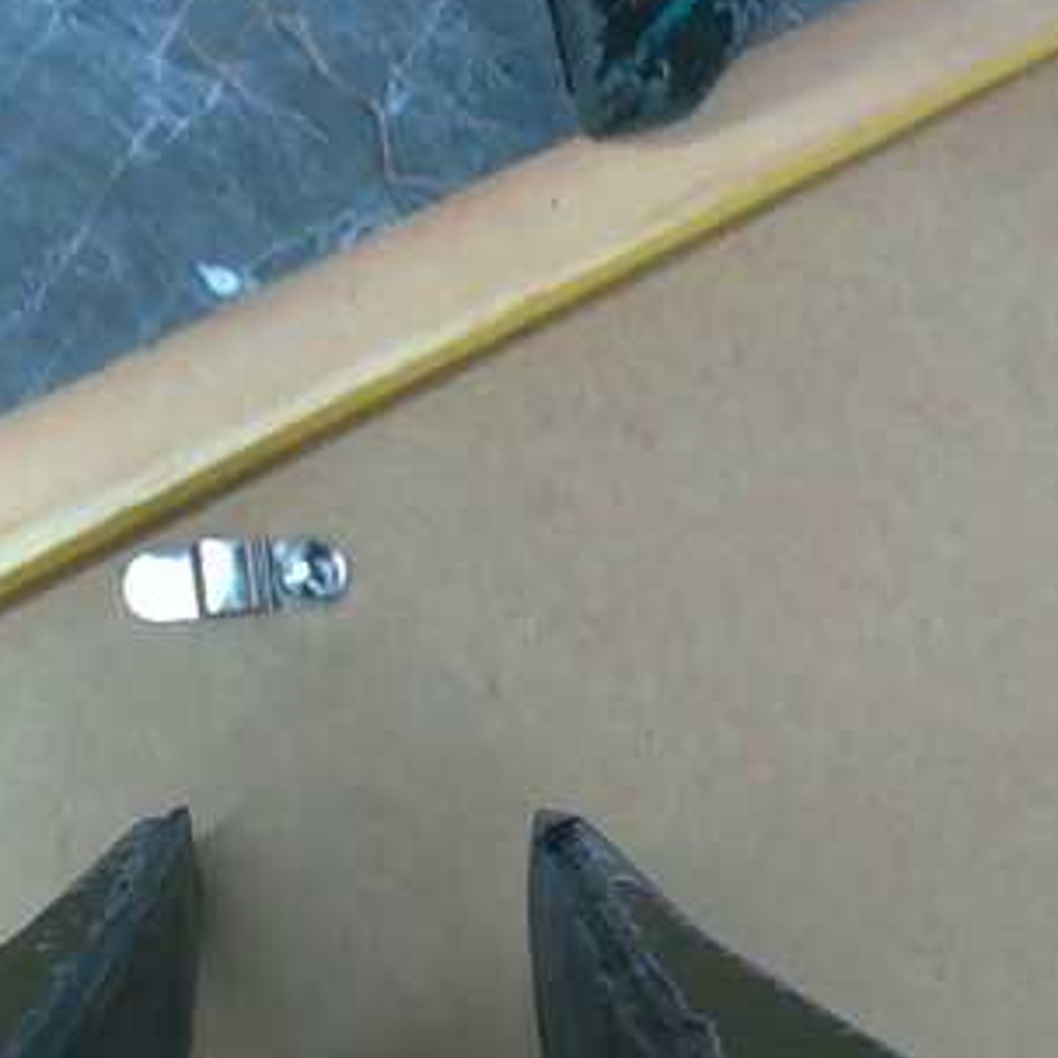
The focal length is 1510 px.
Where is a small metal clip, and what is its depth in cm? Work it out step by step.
Position in the image: (225, 577)
Endpoints: (123, 587), (345, 565)
Apparent size = sqrt((345 - 123)^2 + (587 - 565)^2) = 223 px
Physical size: about 2.4 cm
Distance = focal length * physical size / apparent size = 1510 * 2.4 / 223 = 16.3 cm
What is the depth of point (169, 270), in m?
0.181
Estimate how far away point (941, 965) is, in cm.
16.8
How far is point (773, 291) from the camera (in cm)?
17.9
